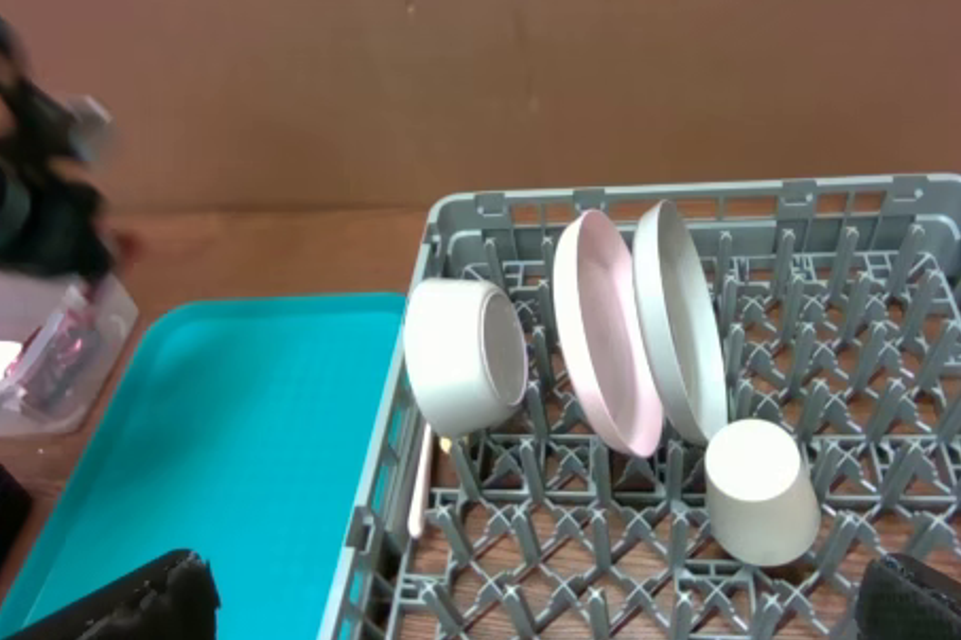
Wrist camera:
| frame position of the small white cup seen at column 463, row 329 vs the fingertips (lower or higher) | higher |
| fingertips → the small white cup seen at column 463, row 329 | 36.1 centimeters |
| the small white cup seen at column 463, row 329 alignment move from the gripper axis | left: 4.9 centimeters and down: 11.2 centimeters |
